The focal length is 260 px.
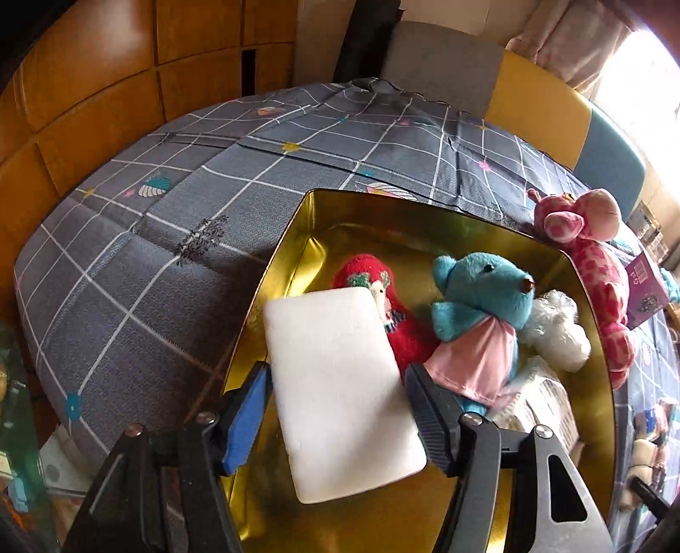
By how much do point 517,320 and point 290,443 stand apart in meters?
0.153

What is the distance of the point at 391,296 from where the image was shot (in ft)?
0.573

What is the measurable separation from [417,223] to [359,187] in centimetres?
10.7

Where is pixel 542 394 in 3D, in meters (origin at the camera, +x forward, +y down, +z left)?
(0.132, 0.069, -0.144)

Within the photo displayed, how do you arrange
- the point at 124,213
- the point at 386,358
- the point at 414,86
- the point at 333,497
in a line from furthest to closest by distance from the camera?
the point at 414,86 → the point at 124,213 → the point at 386,358 → the point at 333,497

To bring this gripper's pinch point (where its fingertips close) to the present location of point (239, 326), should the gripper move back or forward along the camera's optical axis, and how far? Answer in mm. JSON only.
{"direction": "forward", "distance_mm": 54}

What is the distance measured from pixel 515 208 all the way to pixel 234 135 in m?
0.482

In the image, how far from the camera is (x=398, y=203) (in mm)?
208

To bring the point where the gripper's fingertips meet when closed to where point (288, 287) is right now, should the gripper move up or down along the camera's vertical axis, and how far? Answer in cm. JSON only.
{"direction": "up", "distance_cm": 4.2}

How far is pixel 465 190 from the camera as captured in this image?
316mm

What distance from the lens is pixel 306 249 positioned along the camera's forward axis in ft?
0.742

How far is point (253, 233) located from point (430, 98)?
2.641 ft

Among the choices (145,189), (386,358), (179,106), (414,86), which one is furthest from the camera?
(414,86)

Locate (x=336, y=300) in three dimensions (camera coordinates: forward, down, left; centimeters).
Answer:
(12.5, 0.2, 0.1)

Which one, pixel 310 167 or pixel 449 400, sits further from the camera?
pixel 310 167

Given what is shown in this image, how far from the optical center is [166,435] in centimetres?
6.6

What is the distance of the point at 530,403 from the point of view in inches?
5.06

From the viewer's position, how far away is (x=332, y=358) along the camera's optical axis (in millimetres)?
111

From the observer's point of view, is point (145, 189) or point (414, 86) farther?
point (414, 86)

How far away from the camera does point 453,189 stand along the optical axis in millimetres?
316

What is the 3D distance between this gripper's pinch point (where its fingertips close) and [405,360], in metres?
0.045

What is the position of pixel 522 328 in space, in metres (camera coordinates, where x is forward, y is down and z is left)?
(0.174, 0.026, -0.151)

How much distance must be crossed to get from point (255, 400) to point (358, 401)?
4.2 centimetres

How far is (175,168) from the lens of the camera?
301mm

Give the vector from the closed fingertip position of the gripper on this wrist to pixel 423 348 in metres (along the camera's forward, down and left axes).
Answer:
(0.022, -0.003, -0.053)

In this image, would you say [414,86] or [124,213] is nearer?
[124,213]
